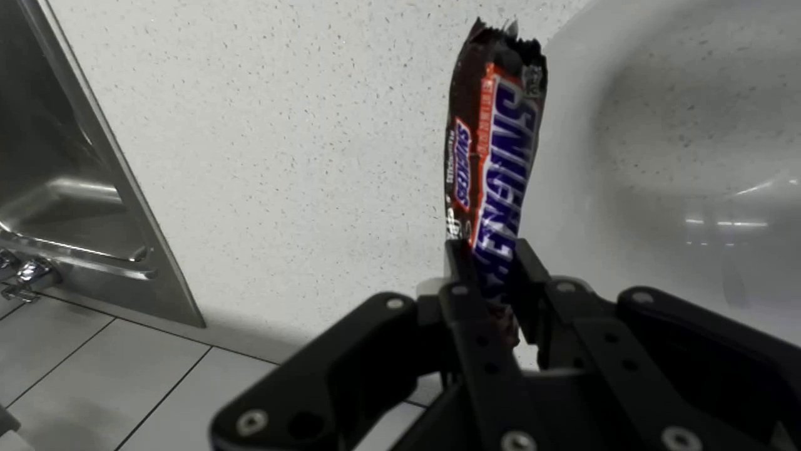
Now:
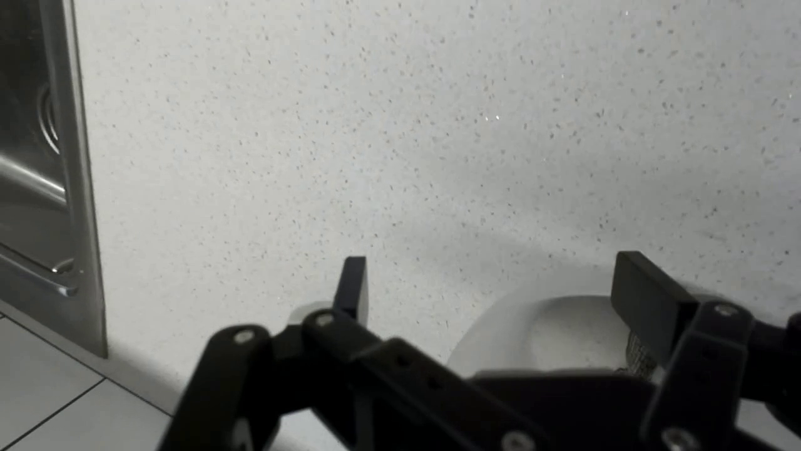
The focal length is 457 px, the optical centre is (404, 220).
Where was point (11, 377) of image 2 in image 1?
[134, 364]
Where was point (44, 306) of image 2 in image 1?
[140, 296]
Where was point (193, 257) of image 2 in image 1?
[233, 194]
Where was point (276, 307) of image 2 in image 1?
[326, 216]
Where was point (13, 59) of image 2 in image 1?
[40, 83]
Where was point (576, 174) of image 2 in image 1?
out of view
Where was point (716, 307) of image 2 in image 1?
on the gripper
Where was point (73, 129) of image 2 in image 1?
[87, 106]
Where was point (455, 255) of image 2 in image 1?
hidden
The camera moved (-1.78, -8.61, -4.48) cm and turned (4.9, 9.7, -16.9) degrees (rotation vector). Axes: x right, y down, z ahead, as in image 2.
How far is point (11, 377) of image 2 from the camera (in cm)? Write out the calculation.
Same point in image 1: (134, 364)
Lens distortion: small
With the camera's turn undone = (134, 364) rotated by (-4.9, -9.7, 16.9) degrees = (-35, 318)
Shift in y = 318 - 377 = -59 px
Pixels from centre = 318 - 220 = 98 px
Depth = (focal length * move down - pixels from centre * move ahead) / shift = (457 * (-8.61) - 98 * (-4.48)) / (-59) = (-3934.77 - (-439.04)) / (-59) = -3495.73 / (-59) = 59.2 cm
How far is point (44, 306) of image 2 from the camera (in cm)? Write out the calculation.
Same point in image 1: (140, 296)
Lens distortion: small
With the camera's turn undone = (140, 296) rotated by (-4.9, -9.7, 16.9) degrees = (2, 244)
Shift in y = 244 - 306 = -62 px
Pixels from centre = 244 - 220 = 24 px
Depth = (focal length * move down - pixels from centre * move ahead) / shift = (457 * (-8.61) - 24 * (-4.48)) / (-62) = (-3934.77 - (-107.52)) / (-62) = -3827.25 / (-62) = 61.7 cm
